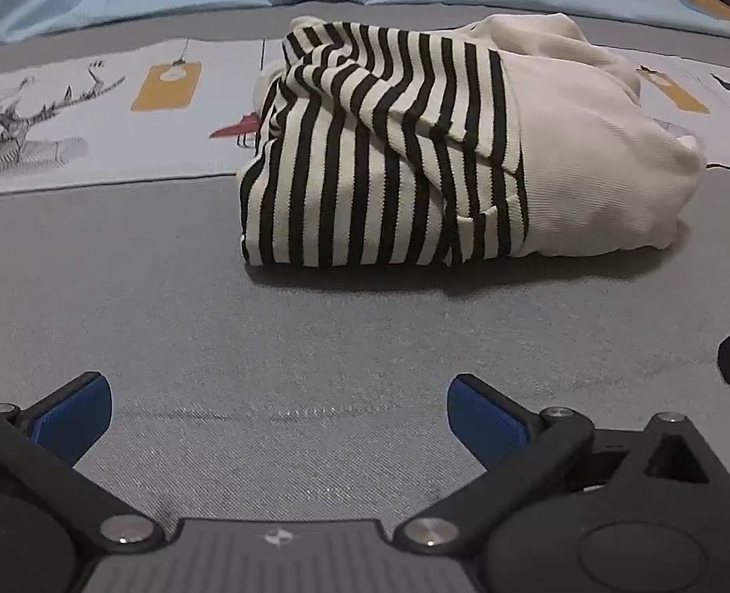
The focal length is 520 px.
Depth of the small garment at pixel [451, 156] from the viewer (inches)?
About 10.5 in.
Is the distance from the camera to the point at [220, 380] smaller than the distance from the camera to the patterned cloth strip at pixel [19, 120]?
Yes.
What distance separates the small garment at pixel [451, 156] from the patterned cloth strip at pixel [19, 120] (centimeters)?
About 45.1 cm.
